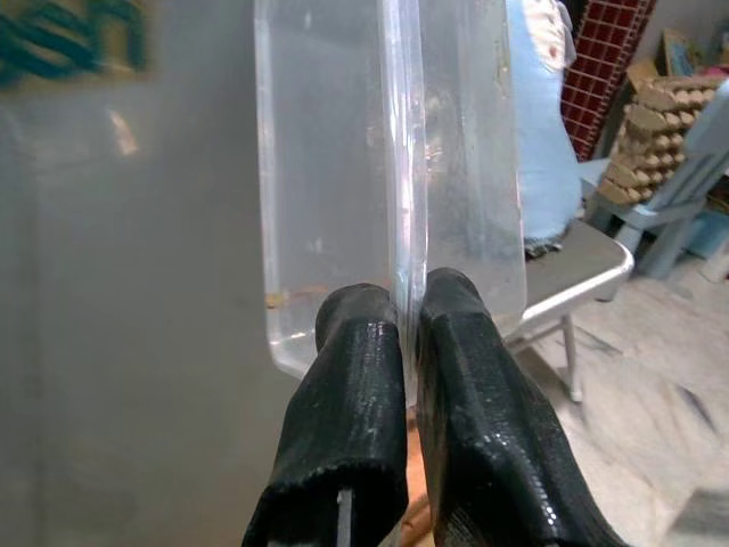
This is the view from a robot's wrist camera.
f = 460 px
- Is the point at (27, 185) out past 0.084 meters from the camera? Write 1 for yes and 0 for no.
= 1
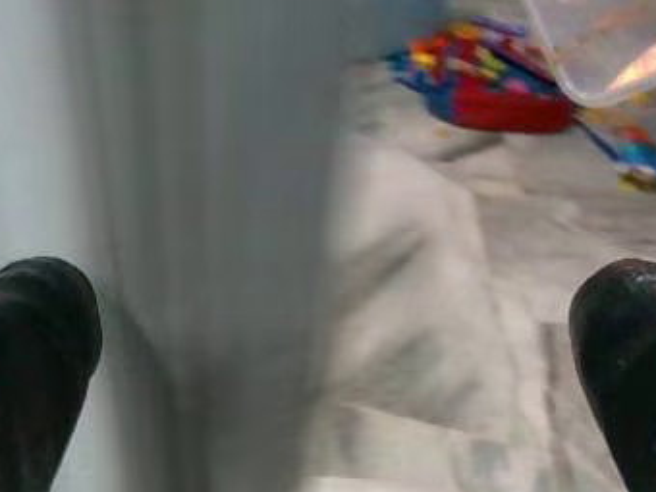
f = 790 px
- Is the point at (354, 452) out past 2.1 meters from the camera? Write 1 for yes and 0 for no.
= 0
